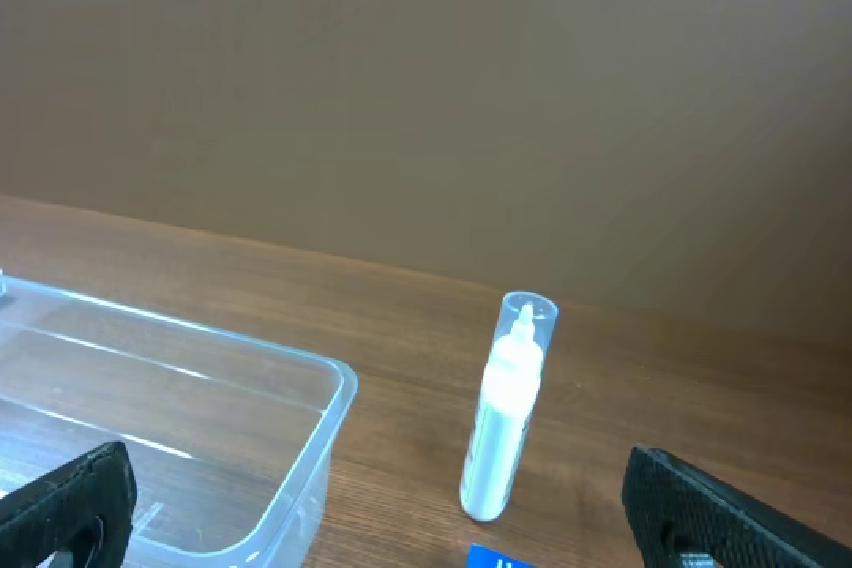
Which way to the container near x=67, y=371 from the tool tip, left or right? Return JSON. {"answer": "left"}
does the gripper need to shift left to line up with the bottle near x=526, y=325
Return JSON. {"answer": false}
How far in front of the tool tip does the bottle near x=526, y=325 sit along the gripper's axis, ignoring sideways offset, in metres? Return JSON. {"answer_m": 0.164}
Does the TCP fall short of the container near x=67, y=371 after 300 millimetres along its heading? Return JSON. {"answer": false}
